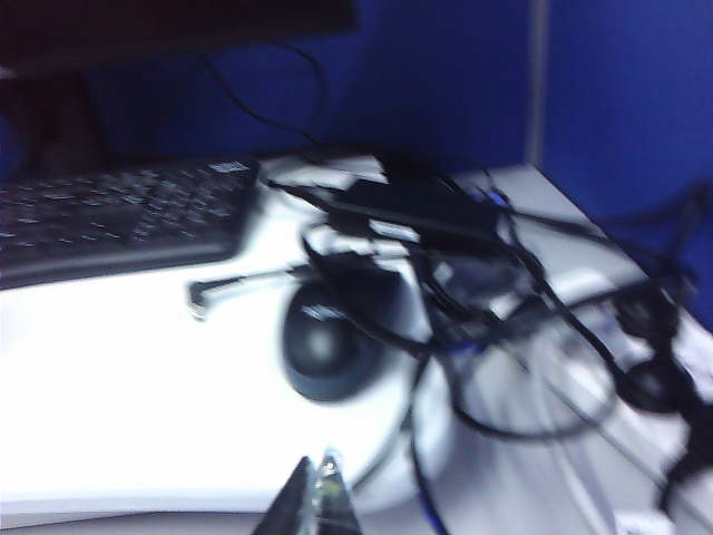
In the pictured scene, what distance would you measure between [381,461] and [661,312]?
17.6 cm

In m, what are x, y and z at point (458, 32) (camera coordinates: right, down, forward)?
(0.108, -0.262, 0.573)

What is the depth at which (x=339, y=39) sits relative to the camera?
0.572 metres

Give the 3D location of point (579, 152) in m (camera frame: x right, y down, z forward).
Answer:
(0.224, -0.117, 0.524)

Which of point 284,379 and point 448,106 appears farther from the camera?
point 448,106

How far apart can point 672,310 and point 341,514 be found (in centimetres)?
26.0

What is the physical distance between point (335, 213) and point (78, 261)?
0.200 metres

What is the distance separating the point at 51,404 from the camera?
0.273m

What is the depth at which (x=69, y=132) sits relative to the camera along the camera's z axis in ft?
1.624

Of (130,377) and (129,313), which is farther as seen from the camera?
(129,313)

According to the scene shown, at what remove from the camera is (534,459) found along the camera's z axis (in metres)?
0.258

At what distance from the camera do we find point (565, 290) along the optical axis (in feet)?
1.244

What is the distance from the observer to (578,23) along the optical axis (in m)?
0.488

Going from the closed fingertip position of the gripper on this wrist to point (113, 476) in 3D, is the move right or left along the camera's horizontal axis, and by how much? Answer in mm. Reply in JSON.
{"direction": "left", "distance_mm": 104}

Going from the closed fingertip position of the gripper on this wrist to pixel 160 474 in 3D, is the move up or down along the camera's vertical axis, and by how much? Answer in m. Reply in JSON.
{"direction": "down", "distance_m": 0.056}

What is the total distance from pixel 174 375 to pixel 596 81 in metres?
0.439

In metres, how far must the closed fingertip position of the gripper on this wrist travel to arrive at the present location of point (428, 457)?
0.138

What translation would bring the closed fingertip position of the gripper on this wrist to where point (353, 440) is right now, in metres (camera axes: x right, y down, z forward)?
(0.005, 0.043, 0.135)

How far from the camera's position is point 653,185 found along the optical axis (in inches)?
16.01

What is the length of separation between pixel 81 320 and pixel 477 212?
293 millimetres

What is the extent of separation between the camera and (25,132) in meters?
0.493

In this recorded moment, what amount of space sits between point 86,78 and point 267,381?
39.4 cm

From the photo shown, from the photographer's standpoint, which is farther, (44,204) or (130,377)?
(44,204)

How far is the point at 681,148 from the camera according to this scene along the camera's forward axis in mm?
368

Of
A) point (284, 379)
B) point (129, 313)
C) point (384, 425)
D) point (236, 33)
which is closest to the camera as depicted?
point (384, 425)

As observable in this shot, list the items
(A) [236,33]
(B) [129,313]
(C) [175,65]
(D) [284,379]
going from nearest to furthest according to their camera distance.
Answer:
1. (D) [284,379]
2. (B) [129,313]
3. (A) [236,33]
4. (C) [175,65]

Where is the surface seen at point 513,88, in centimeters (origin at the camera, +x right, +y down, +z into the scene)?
(17.9, -21.1, 60.7)
